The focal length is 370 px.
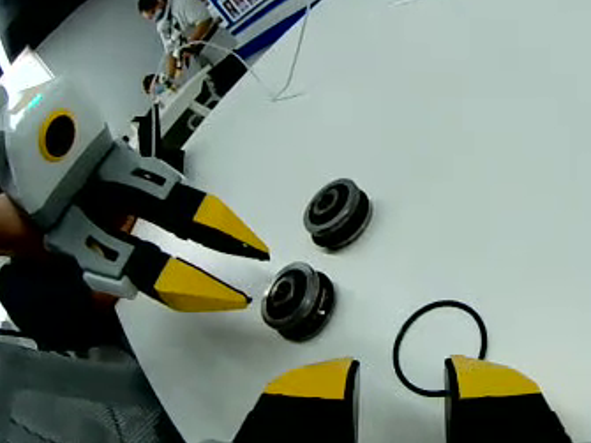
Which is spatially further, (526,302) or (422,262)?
(422,262)

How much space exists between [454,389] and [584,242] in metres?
0.090

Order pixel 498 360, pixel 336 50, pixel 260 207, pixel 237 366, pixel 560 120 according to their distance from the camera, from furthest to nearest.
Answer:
pixel 336 50
pixel 260 207
pixel 237 366
pixel 560 120
pixel 498 360

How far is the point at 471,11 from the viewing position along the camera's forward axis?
0.314 m

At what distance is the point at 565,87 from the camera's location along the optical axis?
0.553 feet

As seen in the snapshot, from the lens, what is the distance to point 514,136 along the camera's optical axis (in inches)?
7.00

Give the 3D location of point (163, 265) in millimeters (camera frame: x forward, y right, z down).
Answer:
(191, -72, 24)

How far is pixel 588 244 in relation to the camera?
0.116m

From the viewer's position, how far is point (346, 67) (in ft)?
1.410

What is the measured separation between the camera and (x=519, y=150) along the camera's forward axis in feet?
0.557

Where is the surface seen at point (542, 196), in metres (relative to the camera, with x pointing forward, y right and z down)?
(0.145, 0.113, -0.010)

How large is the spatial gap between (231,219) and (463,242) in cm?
12.4

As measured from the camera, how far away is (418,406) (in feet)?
0.436

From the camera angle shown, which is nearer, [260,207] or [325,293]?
[325,293]

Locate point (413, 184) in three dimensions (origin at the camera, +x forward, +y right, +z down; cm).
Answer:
(21.5, 7.1, -2.2)

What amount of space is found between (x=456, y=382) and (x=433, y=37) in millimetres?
349

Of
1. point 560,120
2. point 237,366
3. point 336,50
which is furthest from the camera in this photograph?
point 336,50

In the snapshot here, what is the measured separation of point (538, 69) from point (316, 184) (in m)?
0.188

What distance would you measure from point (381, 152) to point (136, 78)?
4380mm

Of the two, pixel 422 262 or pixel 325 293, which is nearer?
pixel 422 262

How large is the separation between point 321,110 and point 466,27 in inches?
6.87

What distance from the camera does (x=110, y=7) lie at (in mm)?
3564

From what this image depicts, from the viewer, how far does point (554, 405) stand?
94 mm
